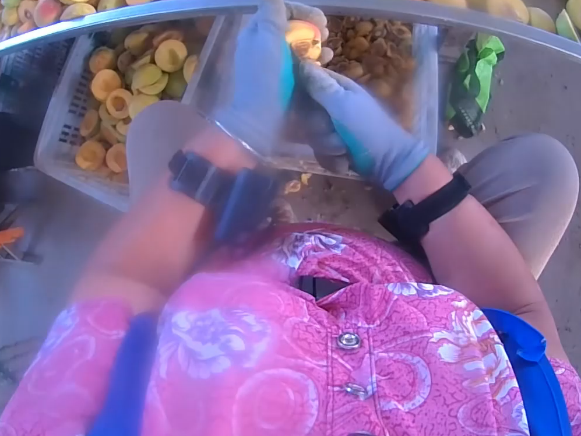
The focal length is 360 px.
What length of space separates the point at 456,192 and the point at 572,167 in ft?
0.555

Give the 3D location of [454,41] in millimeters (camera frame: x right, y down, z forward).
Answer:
(249, -263, 450)

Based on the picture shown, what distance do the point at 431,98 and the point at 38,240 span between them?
1.206 meters

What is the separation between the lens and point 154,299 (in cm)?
27.9

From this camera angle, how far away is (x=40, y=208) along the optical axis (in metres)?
0.970

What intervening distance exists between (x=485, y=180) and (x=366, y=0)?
9.59 inches

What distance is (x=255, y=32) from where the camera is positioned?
29.0 centimetres

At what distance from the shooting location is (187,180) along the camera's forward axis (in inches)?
11.63

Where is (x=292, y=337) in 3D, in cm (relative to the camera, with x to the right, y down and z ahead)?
(0.2, 7.1, 20.5)

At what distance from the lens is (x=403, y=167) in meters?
0.314

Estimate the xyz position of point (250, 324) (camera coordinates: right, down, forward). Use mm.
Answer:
(-23, 62, 201)

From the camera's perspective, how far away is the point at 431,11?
0.349 metres

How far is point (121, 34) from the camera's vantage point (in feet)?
2.286

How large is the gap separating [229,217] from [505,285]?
0.841 ft

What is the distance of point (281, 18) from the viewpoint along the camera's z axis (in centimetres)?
28.5

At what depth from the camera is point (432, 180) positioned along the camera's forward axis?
310 mm

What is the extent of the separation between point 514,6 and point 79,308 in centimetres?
58.0
